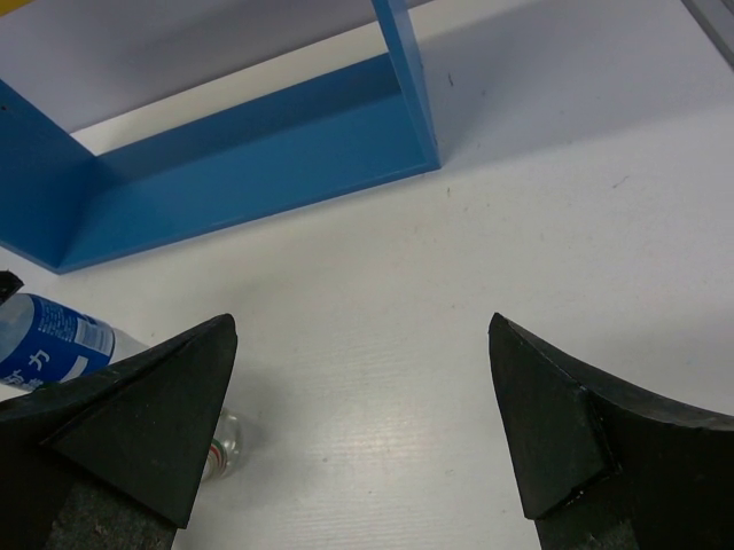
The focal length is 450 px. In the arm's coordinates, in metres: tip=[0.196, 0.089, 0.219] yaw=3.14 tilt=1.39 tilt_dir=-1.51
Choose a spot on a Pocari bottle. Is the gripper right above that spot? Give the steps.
Pocari bottle: pixel (52, 343)
Spot straight below the gripper: (469, 434)
Error right in the picture ≈ -0.260 m
Error up in the picture ≈ 0.050 m
Picture right, in the arm's axes = (cos(yaw), sin(yaw)) = (cos(3.14), sin(3.14)) = (-1.000, 0.002)
Picture up, in the arm's axes = (-sin(yaw), cos(yaw)) = (-0.002, -1.000)
Move = error right × picture right + error up × picture up = -0.260 × (-1.000, 0.002) + 0.050 × (-0.002, -1.000) = (0.260, -0.051) m
New position = tip + move = (0.196, 0.089) + (0.260, -0.051) = (0.456, 0.038) m
Distance to move = √(0.260² + (-0.051)²) = 0.265 m
Lined up (within 0.02 m)? 0.265 ≥ 0.02, so no
